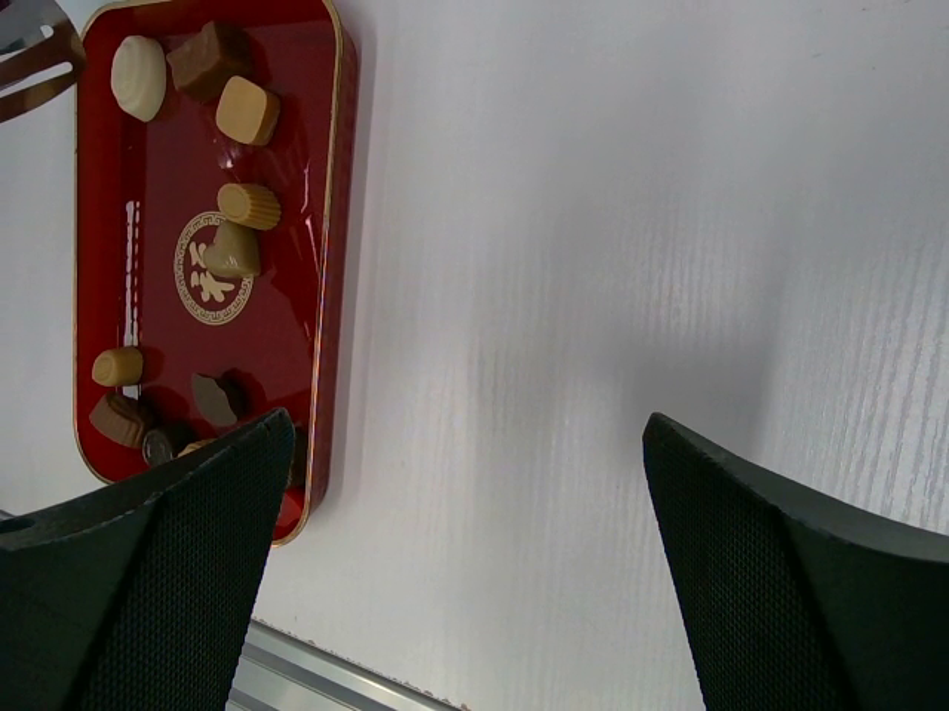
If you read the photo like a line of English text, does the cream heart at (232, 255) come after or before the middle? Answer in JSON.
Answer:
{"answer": "before"}
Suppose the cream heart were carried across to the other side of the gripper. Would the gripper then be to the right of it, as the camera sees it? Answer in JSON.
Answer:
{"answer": "no"}
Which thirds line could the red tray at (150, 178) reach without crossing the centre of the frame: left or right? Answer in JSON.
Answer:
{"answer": "left"}
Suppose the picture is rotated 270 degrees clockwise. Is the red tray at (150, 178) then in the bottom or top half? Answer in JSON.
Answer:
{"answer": "bottom"}
